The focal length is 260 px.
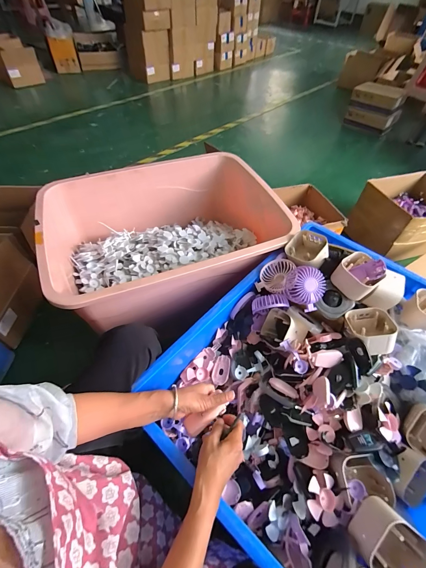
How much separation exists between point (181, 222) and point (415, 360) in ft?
2.904

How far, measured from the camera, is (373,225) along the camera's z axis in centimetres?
116.7

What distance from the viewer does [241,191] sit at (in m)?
0.905

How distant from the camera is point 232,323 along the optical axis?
26.65 inches

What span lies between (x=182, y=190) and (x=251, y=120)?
1521 millimetres

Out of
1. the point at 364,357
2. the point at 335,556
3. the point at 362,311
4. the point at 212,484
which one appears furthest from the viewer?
the point at 362,311

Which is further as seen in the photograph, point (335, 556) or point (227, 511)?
point (335, 556)

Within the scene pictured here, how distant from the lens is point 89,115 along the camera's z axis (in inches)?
82.50

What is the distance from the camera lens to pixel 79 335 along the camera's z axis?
0.989 metres

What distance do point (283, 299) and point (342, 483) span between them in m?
0.359

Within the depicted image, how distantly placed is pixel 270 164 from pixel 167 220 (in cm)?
107.7

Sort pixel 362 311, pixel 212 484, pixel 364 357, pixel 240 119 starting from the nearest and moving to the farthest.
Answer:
pixel 212 484 < pixel 364 357 < pixel 362 311 < pixel 240 119

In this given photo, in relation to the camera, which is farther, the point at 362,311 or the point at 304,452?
the point at 362,311

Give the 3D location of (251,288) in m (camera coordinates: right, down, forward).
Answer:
(0.097, 0.012, 0.662)

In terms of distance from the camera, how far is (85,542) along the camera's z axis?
0.276m

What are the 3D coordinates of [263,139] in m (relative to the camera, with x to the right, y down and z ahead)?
(0.372, -1.056, 1.929)

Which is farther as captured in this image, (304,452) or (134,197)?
(134,197)

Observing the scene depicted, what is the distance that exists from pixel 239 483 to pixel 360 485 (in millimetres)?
216

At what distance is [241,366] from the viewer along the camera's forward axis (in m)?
0.618

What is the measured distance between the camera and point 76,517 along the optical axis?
27.3 cm

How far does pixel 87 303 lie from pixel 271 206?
0.610m

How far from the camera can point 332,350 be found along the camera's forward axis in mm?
560

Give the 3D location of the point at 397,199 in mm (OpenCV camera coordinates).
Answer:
(866, -399, 1244)
